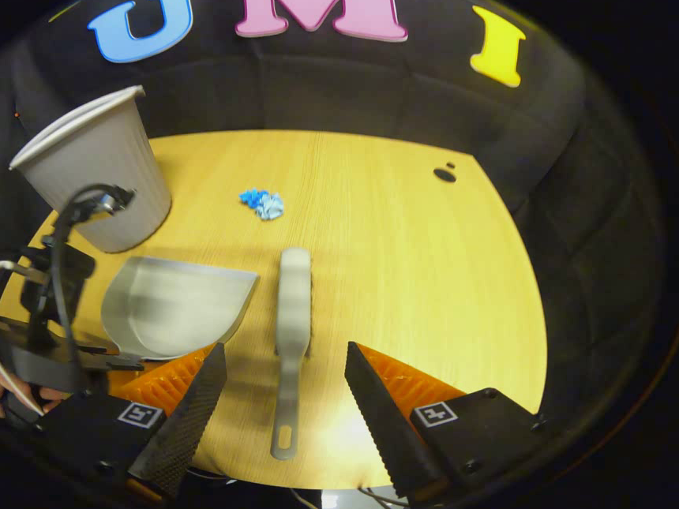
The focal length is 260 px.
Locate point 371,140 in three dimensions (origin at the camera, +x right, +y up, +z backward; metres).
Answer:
(0.092, 0.309, -0.559)

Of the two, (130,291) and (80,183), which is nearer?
(80,183)

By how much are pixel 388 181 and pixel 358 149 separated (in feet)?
0.44

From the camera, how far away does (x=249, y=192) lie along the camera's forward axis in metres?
0.39

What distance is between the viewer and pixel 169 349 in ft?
0.75

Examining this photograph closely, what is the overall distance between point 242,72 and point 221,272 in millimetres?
492

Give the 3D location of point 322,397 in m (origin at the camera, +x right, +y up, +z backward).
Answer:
(-0.009, -0.174, -0.233)

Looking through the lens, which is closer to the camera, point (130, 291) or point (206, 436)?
point (206, 436)

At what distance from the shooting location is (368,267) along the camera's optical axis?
1.112ft

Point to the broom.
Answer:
[294,311]

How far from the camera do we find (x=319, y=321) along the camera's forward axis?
0.938 feet

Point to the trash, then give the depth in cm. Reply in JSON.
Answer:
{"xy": [262, 203], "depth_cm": 37.4}

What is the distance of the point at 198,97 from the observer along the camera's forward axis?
426mm

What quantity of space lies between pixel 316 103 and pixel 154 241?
1.549ft

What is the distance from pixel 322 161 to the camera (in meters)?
0.48

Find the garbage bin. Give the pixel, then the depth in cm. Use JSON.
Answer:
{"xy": [103, 178], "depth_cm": 18.3}

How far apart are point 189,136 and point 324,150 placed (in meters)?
0.37

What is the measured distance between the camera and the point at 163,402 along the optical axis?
0.213 ft

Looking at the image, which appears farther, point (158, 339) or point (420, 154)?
point (420, 154)

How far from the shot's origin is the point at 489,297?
336 mm
